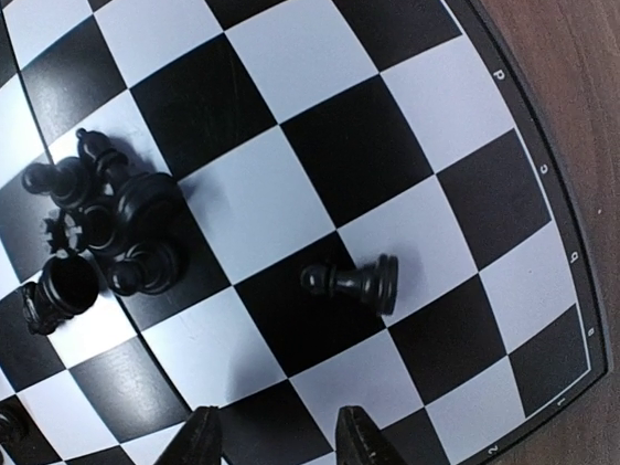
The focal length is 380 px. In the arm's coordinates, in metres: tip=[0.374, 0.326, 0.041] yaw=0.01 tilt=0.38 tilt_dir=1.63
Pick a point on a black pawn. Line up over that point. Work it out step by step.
Black pawn: at (371, 284)
Going straight down, the gripper lands at: (279, 409)
Gap right in the picture ≈ 0.023 m
Gap up in the picture ≈ 0.040 m
Picture right, in the arm's axes = (cos(yaw), sin(yaw)) = (cos(0.01), sin(0.01)) = (1.000, 0.010)
Picture up, in the arm's axes = (-sin(yaw), cos(yaw)) = (-0.010, 1.000)
Move = gap right × picture right + gap up × picture up = 0.023 × (1.000, 0.010) + 0.040 × (-0.010, 1.000) = (0.023, 0.040) m
Goal = tip + move = (0.374, 0.326) + (0.023, 0.040) = (0.397, 0.366) m
Distance to move = √(0.023² + 0.040²) = 0.046 m
Lined up to begin with (within 0.02 m)? 0.046 ≥ 0.02, so no
